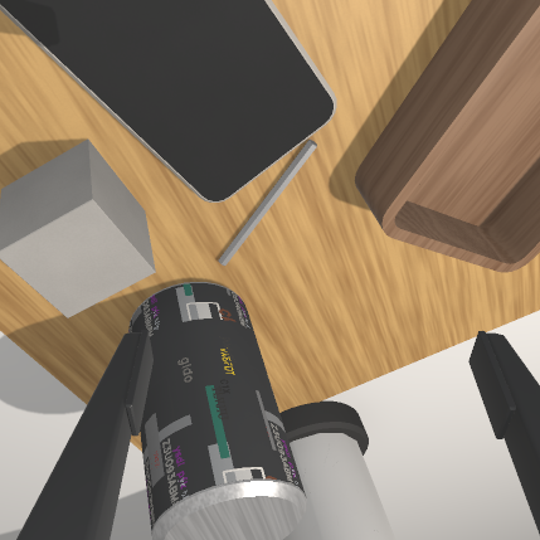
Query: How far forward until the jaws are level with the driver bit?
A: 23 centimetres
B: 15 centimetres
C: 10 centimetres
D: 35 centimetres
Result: B
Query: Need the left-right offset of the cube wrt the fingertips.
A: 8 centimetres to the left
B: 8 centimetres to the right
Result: A
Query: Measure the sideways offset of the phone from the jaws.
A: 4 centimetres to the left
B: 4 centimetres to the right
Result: A
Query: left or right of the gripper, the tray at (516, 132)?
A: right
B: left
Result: A
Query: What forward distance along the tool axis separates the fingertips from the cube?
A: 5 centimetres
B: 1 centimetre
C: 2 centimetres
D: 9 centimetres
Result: D
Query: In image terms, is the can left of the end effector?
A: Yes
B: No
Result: A
